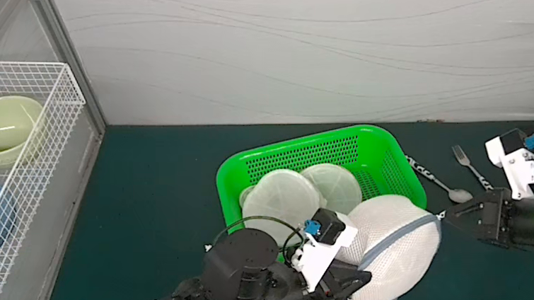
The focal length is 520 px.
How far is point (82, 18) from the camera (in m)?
1.06
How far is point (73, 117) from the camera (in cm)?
79.7
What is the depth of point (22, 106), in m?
0.73
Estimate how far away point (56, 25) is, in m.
1.03
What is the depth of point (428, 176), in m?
1.14
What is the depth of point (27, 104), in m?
0.74
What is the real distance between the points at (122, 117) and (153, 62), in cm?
18.0
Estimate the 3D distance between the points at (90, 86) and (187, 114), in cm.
22.2
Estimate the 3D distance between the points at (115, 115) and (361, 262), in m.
0.83
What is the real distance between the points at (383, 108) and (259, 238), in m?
0.78
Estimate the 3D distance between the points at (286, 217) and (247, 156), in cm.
15.1
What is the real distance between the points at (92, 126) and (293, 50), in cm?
52.4
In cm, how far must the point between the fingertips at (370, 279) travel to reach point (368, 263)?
3.0
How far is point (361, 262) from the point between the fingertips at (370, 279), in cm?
3.2
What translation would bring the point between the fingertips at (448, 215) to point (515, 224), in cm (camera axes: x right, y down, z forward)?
5.6, 0.3, -9.6
